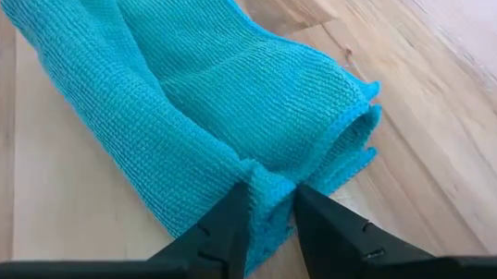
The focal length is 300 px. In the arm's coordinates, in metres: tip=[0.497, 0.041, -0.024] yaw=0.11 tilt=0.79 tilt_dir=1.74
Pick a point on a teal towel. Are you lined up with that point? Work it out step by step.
Teal towel: pixel (216, 105)
Going straight down, the gripper lands at: (271, 195)
Error right in the picture ≈ -0.022 m
Error up in the picture ≈ 0.041 m
Picture right, in the arm's axes = (cos(yaw), sin(yaw)) = (cos(0.11), sin(0.11)) = (0.994, 0.110)
Picture up, in the arm's axes = (-sin(yaw), cos(yaw)) = (-0.110, 0.994)
Move = error right × picture right + error up × picture up = -0.022 × (0.994, 0.110) + 0.041 × (-0.110, 0.994) = (-0.026, 0.038) m
Target = tip + move = (0.497, 0.041) + (-0.026, 0.038) = (0.471, 0.079) m
Length of the move = √((-0.026)² + 0.038²) = 0.046 m
Lined up (within 0.02 m)? 0.046 ≥ 0.02, so no
